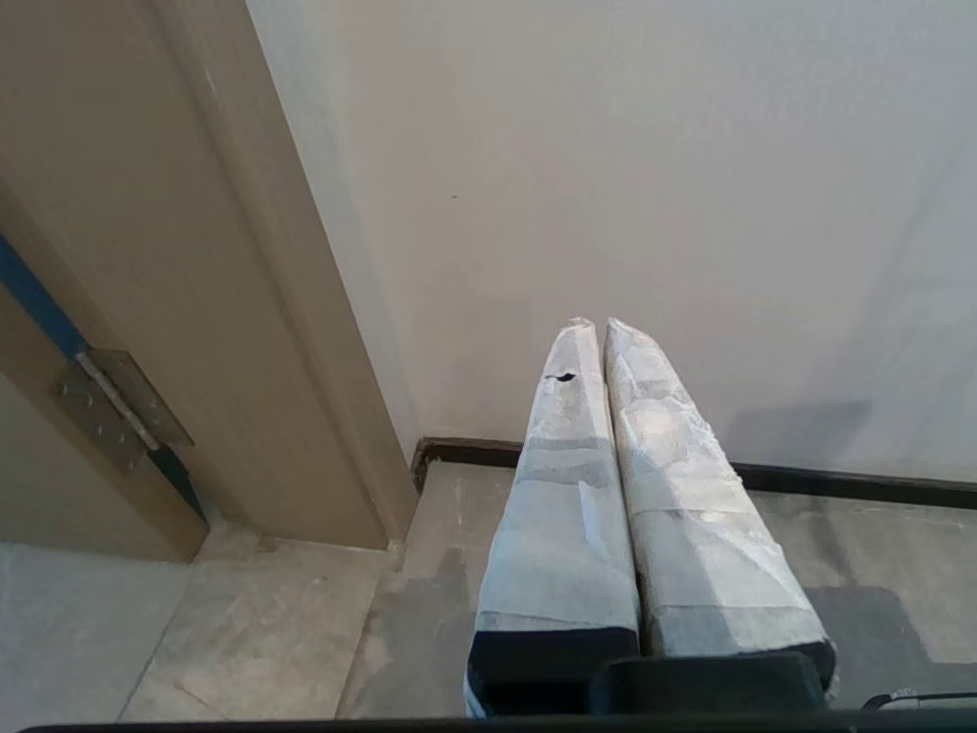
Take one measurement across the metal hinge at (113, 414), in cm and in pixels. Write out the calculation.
True size ≈ 8.7 cm
Endpoints: (87, 434), (151, 386)
Size in pixels = sqrt((151 - 87)^2 + (434 - 386)^2) = 80 px
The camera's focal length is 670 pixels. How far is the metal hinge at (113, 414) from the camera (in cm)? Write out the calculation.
Depth = focal length * true size / size in pixels = 670 * 8.7 / 80 = 72.9 cm
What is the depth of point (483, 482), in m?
0.955
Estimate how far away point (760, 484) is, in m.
0.912
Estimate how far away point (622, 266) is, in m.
0.685
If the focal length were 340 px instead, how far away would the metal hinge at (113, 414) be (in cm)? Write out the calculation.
Depth = focal length * true size / size in pixels = 340 * 8.7 / 80 = 37.0 cm
